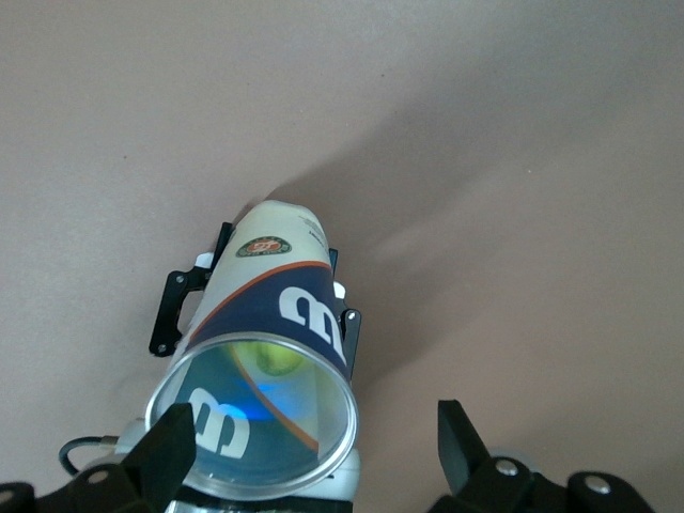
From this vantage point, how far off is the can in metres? 0.171
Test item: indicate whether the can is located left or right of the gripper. left
